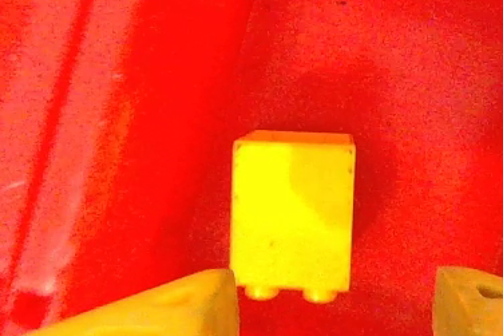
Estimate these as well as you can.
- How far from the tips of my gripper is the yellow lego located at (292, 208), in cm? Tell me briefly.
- The gap is 4.5 cm.
